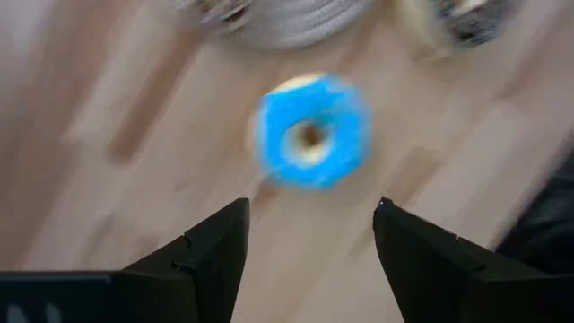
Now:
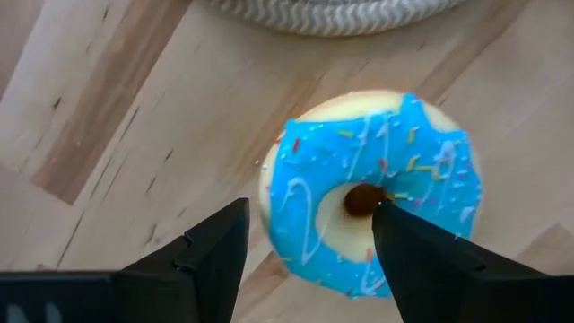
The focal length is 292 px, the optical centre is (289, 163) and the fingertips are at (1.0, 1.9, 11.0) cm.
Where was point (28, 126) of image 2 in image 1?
[101, 119]
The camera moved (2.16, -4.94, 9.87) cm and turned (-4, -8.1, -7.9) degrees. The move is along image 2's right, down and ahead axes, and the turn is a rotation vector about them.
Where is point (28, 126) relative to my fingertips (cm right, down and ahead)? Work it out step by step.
In image 1: (101, 119)
Lens distortion: small
Without the rotation = (101, 119) rotated by (4, 8.1, 7.9) degrees = (161, 81)
Disparity in x = 161 - 28 = 133 px
Pixels from centre = 161 - 289 = -128 px
Depth = (focal length * move right - pixels from centre * move ahead) / disparity = (292 * 2.16 - (-128) * 9.87) / 133 = (630.72 - (-1263.36)) / 133 = 1894.08 / 133 = 14.2 cm
Right of the camera ≈ -12.9 cm
Down from the camera ≈ -1.8 cm
From the fingertips = (right, down, depth) - fingertips = (-12.9, -1.8, 14.2) - (1.0, 1.9, 11.0) = (-13.9, -3.7, 3.2) cm
Is that point where the fingertips would close? no
